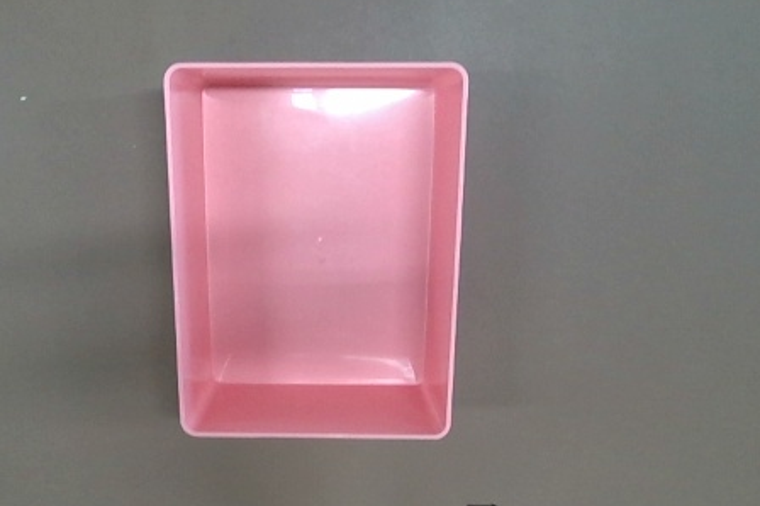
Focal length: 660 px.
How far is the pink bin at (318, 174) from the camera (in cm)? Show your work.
Physical size ≈ 24.6 cm
Opposite edges: (173, 250), (458, 250)
Size in pixels = 458 − 173 = 285 px
Distance = focal length × physical size / size in pixels = 660 × 24.6 / 285 = 57.0 cm
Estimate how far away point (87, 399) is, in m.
0.693
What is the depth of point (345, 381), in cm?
68.0
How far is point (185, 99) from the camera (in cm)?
56.5
